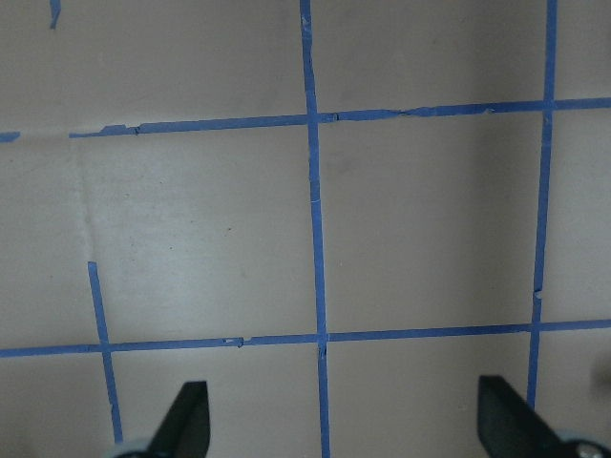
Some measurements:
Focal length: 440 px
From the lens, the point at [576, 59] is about 0.44 meters away.
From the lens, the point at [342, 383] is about 0.51 meters away.
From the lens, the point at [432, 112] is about 0.45 meters away.
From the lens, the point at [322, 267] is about 0.48 meters away.
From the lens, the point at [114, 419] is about 0.53 meters away.
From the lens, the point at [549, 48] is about 0.43 meters away.
